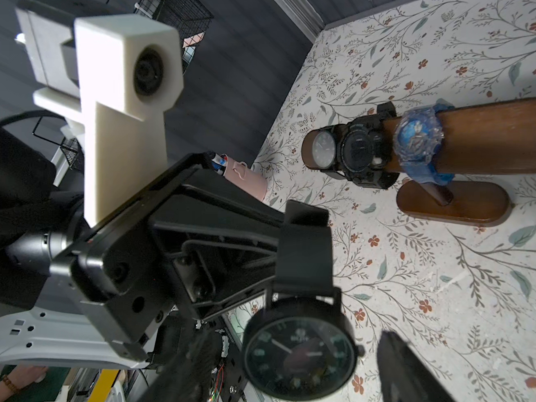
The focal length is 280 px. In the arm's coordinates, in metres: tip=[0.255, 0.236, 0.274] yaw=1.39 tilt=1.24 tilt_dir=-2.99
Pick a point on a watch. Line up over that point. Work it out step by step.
Watch: at (300, 356)
Spot straight below the gripper: (299, 346)
Gap right in the image ≈ 0.005 m
Gap up in the image ≈ -0.003 m
Image right, in the arm's axes = (cos(yaw), sin(yaw)) = (cos(1.39), sin(1.39)) = (0.180, 0.984)
Image up, in the arm's axes = (-sin(yaw), cos(yaw)) = (-0.984, 0.180)
Move = gap right × image right + gap up × image up = 0.005 × (0.180, 0.984) + (-0.003) × (-0.984, 0.180) = (0.004, 0.004) m
Goal = tip + move = (0.255, 0.236) + (0.004, 0.004) = (0.259, 0.240) m
Distance to move = √(0.004² + 0.004²) = 0.006 m
Already lined up (within 0.02 m)? 0.006 < 0.02, so yes
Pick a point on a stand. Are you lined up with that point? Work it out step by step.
Stand: at (513, 135)
Spot straight below the gripper: (299, 346)
Gap right in the image ≈ 0.091 m
Gap up in the image ≈ 0.121 m
Image right, in the arm's axes = (cos(yaw), sin(yaw)) = (cos(1.39), sin(1.39)) = (0.180, 0.984)
Image up, in the arm's axes = (-sin(yaw), cos(yaw)) = (-0.984, 0.180)
Move = gap right × image right + gap up × image up = 0.091 × (0.180, 0.984) + 0.121 × (-0.984, 0.180) = (-0.103, 0.111) m
Goal = tip + move = (0.255, 0.236) + (-0.103, 0.111) = (0.152, 0.347) m
Distance to move = √((-0.103)² + 0.111²) = 0.151 m
Lined up (within 0.02 m)? 0.151 ≥ 0.02, so no
